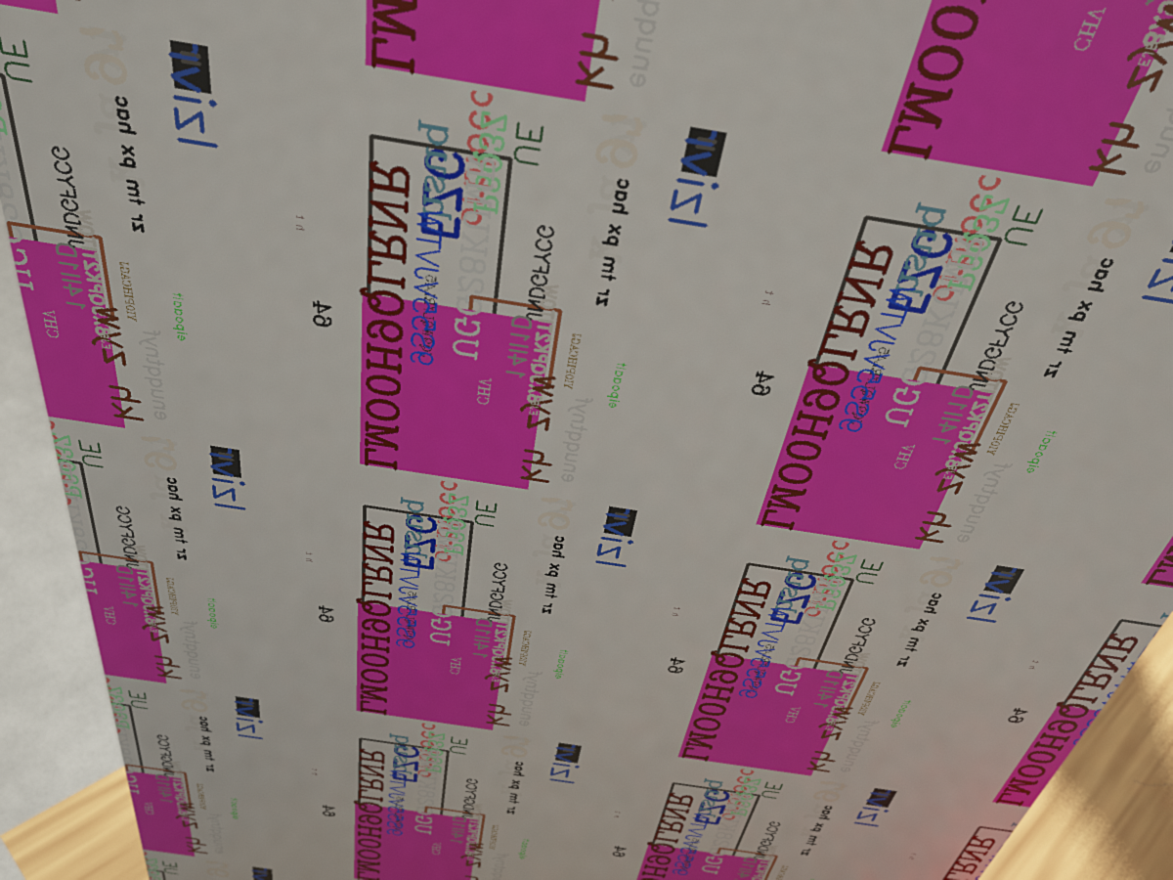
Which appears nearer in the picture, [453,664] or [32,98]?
[32,98]

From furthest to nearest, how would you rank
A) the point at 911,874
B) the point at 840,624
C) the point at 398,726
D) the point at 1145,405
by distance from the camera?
the point at 911,874 → the point at 398,726 → the point at 840,624 → the point at 1145,405

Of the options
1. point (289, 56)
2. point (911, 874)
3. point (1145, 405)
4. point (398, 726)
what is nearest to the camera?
point (289, 56)

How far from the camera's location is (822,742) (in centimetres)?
21.1

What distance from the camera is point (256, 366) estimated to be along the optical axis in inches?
6.41

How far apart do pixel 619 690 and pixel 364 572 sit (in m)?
0.05

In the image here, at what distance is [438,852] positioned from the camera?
0.25 metres

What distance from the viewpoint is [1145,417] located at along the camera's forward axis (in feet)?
0.52

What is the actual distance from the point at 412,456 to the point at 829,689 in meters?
0.09

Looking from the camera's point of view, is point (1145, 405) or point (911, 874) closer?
point (1145, 405)

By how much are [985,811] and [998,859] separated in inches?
5.27

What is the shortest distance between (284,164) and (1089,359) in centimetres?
11.5

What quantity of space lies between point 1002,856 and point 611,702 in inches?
7.75

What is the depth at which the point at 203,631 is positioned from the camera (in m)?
0.20

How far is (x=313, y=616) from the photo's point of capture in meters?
0.20

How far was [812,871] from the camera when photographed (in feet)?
0.79

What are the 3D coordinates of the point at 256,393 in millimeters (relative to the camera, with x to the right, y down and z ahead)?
(-51, -7, 166)

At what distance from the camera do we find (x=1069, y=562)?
0.18 m

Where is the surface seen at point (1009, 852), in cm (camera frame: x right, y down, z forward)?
(13.4, 13.0, 33.8)

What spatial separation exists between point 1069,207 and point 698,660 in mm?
102

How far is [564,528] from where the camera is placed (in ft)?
0.59

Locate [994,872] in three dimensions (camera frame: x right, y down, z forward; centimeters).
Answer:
(12.7, 13.4, 33.1)

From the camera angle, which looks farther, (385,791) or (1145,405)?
(385,791)
